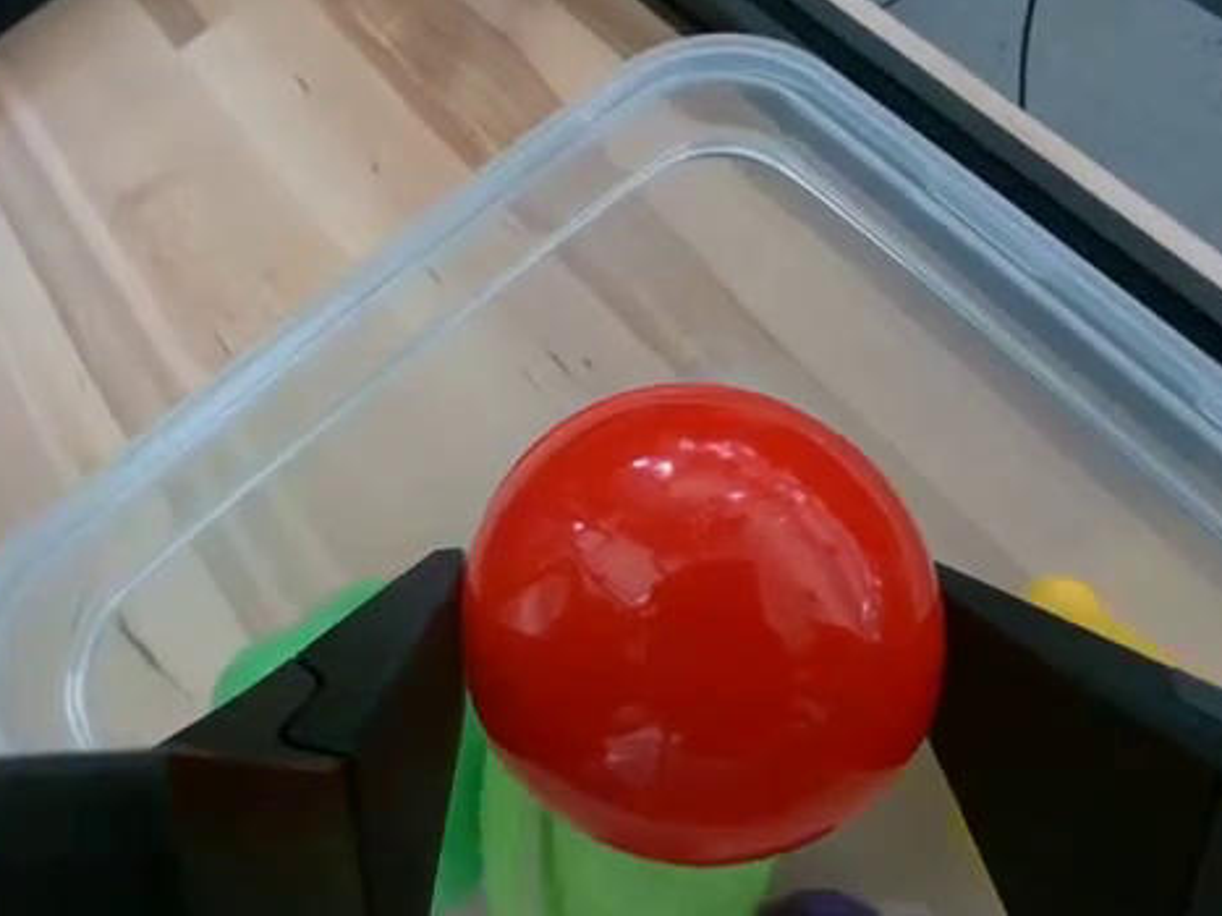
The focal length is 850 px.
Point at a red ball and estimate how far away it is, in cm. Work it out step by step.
Position in the image: (697, 618)
Edge pixels: (529, 453), (869, 793)
Span in pixels = √((869 - 529)² + (793 - 453)²) = 481 px
Actual span ≈ 4.9 cm
Depth = focal length × actual span / span in pixels = 850 × 4.9 / 481 = 8.7 cm
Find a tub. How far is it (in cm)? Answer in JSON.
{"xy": [875, 168], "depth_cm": 13.9}
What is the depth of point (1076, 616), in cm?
14.4
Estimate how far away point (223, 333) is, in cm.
22.4
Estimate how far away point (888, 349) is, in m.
0.193
